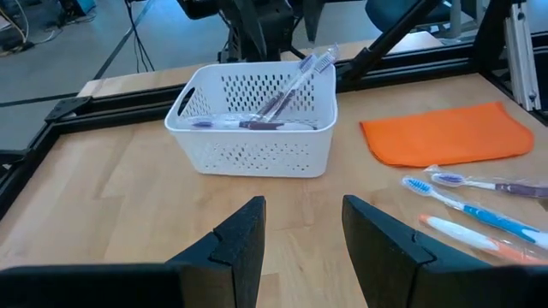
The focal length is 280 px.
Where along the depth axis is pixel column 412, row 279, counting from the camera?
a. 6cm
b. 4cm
a

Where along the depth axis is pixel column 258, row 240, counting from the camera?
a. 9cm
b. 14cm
a

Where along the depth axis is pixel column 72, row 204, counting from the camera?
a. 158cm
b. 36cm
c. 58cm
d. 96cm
b

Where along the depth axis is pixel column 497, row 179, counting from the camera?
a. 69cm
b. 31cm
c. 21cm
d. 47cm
b

